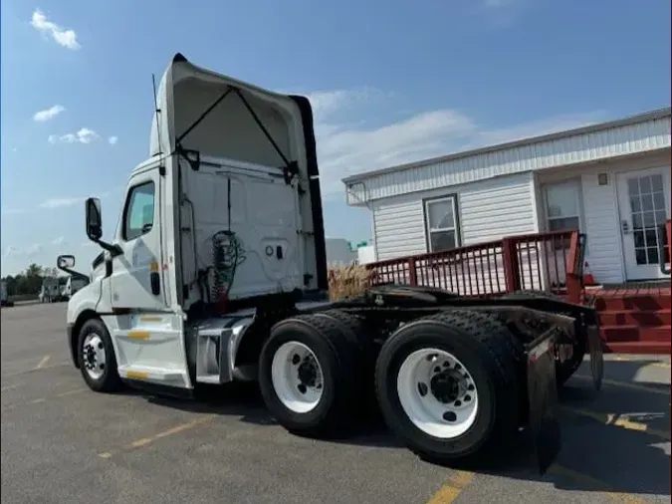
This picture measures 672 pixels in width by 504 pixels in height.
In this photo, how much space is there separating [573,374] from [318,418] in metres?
3.54

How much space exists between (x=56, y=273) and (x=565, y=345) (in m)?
6.63

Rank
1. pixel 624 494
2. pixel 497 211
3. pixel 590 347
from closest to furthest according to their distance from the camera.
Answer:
pixel 624 494 < pixel 590 347 < pixel 497 211

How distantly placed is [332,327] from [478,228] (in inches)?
323

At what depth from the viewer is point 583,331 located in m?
5.41

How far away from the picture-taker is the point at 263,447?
465 centimetres

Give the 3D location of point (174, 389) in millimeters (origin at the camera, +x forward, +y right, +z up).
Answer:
(5922, -1725, -1475)

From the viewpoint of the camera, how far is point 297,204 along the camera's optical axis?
718cm

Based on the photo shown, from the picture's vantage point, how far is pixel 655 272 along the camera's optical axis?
1065 cm

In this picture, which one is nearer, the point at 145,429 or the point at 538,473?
the point at 538,473

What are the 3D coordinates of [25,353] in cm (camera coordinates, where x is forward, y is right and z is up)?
(1207, -677, -220)

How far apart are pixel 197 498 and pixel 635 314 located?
5406 millimetres

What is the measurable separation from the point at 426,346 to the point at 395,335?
0.29 m

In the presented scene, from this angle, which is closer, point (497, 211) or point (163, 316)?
point (163, 316)

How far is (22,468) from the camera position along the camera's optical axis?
448 centimetres

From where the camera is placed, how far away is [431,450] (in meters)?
3.98

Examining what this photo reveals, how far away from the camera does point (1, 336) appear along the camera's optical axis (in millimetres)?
5938

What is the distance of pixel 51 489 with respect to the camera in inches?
159

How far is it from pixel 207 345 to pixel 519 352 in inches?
121

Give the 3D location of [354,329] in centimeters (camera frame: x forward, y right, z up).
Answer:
(480, 16, -67)

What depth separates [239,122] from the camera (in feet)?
22.9

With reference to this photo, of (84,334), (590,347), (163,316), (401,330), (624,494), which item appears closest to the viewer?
(624,494)

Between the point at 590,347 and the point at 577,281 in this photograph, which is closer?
the point at 590,347
